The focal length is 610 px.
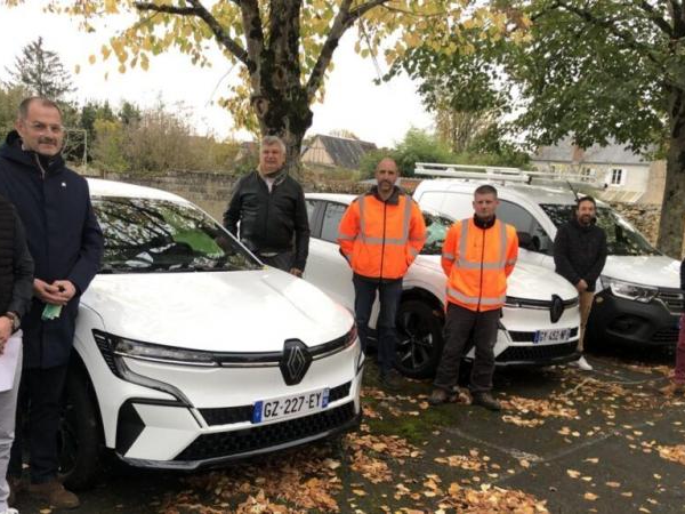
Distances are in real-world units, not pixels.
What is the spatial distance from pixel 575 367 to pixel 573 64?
5.84m

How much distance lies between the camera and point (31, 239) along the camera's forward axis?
2.95 m

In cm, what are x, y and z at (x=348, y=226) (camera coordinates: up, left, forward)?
(26, -5, 520)

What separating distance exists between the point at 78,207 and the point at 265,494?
5.97ft

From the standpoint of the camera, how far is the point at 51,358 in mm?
2931

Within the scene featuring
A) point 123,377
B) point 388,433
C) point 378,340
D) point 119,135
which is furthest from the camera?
point 119,135

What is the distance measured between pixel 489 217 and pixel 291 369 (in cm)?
243

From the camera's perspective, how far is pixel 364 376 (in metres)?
5.46

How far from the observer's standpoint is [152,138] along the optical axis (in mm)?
18639

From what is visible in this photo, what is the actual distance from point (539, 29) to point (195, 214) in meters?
7.42

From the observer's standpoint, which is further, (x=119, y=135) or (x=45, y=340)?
(x=119, y=135)

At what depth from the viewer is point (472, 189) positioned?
300 inches

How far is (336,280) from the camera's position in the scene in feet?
20.0

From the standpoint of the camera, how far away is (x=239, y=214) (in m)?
5.28

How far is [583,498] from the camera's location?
144 inches

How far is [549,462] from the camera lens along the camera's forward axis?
4145 millimetres

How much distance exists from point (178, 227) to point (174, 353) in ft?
5.28

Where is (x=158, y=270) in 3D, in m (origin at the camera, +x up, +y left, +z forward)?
(-0.08, 1.15, 3.79)

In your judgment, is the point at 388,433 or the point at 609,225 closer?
the point at 388,433

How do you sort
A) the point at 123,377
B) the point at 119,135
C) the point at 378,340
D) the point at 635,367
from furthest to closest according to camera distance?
the point at 119,135 > the point at 635,367 > the point at 378,340 > the point at 123,377

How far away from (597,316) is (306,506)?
445cm

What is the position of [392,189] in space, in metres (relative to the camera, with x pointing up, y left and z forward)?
(0.57, -0.42, 5.12)

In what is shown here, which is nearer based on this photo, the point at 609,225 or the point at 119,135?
the point at 609,225
